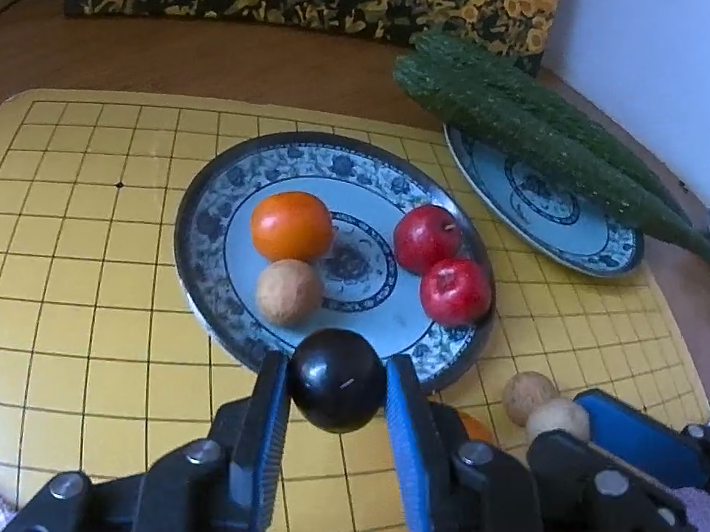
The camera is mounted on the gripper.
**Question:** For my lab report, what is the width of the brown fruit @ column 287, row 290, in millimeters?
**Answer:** 25 mm

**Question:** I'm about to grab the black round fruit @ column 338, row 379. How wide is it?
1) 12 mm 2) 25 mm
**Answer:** 2

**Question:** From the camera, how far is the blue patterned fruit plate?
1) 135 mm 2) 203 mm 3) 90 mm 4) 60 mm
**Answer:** 2

